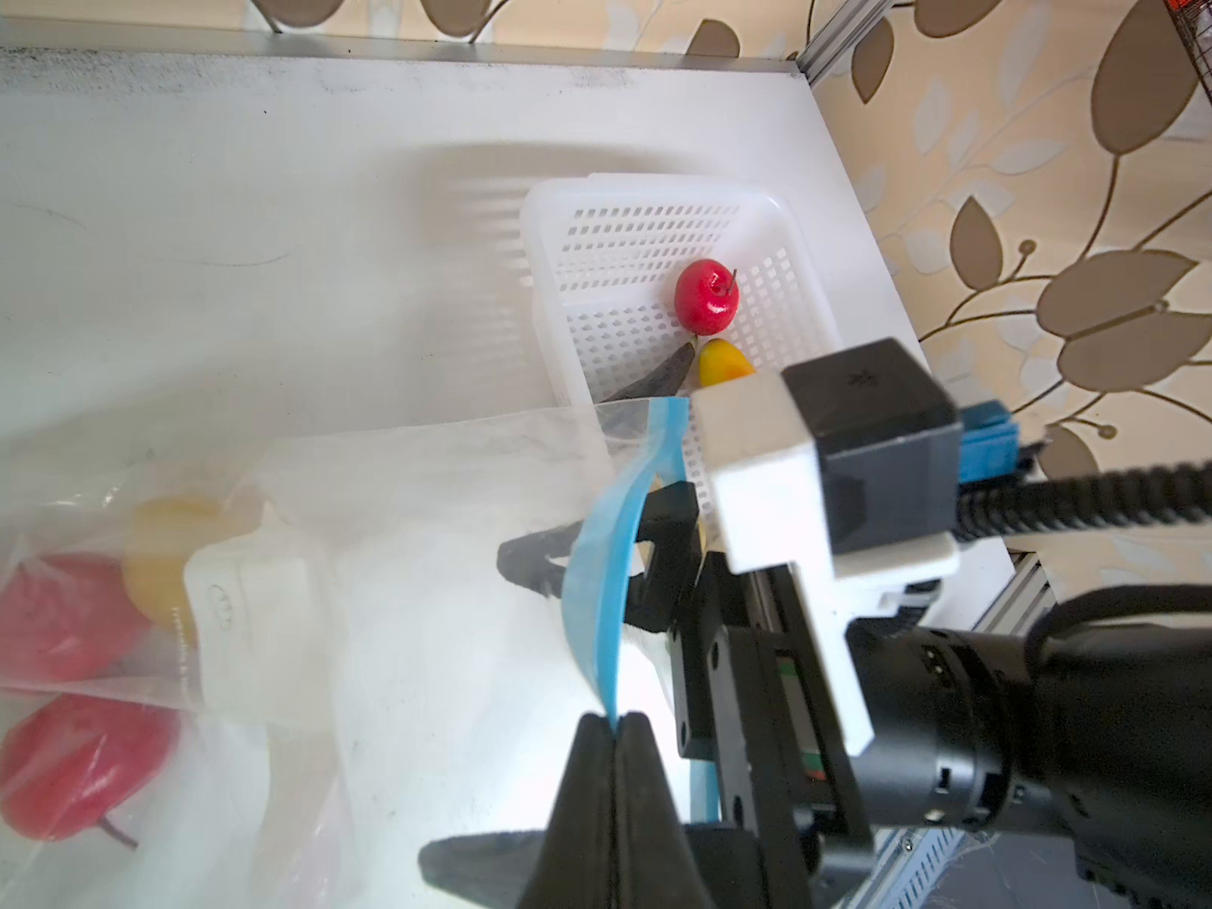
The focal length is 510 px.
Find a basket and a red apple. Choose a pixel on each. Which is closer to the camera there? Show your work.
Basket: pixel (613, 232), depth: about 38.7 cm
Red apple: pixel (704, 301), depth: about 44.6 cm
Compare the depths: 38.7 < 44.6
Closer: basket
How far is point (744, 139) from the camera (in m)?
0.604
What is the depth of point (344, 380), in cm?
34.5
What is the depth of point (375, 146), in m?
0.391
